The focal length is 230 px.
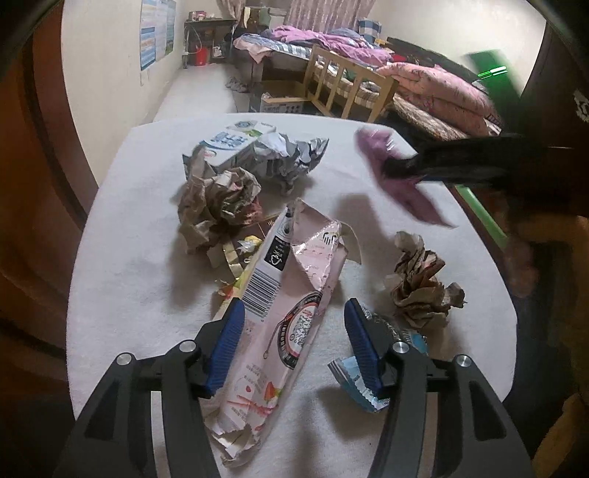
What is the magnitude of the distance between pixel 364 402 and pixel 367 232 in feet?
0.541

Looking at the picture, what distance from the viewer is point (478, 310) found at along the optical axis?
199 mm

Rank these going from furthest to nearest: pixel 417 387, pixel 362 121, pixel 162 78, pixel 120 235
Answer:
pixel 162 78
pixel 362 121
pixel 120 235
pixel 417 387

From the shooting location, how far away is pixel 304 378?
14.0 centimetres

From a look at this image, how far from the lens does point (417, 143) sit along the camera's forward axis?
27.77 inches

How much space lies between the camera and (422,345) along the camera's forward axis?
136 mm

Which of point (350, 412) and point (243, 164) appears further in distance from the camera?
point (243, 164)

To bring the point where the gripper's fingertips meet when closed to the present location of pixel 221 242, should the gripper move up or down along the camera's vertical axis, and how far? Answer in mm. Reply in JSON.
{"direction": "up", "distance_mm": 39}

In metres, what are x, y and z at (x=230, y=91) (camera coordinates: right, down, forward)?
(-0.522, -1.283, 1.483)

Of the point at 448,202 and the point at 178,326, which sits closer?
the point at 178,326

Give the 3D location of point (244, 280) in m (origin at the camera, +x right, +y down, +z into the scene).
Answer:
(-0.028, 0.018, 0.125)

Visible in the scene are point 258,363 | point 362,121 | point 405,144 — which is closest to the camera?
point 258,363

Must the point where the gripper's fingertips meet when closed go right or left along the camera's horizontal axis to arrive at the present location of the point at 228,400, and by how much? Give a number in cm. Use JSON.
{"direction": "left", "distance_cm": 3.4}

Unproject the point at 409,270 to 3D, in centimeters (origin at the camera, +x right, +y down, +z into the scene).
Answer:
(8.8, 1.7, 15.7)

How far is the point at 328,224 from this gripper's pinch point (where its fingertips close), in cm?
5.7

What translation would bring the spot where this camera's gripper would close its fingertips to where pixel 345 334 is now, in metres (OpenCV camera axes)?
(0.040, 0.032, 0.033)

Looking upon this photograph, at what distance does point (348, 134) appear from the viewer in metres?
0.351

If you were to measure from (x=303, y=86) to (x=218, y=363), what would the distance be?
1.438 m

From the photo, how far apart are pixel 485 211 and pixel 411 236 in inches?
10.19

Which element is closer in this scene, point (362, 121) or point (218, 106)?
point (362, 121)

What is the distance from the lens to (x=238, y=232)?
0.169 metres

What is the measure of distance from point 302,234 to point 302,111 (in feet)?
4.326

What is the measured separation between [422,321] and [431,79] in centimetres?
121.9

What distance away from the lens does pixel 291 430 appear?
11.6 centimetres

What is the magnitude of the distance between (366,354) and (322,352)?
8.5cm

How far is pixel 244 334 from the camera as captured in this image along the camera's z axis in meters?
0.110

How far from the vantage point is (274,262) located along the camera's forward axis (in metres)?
0.129
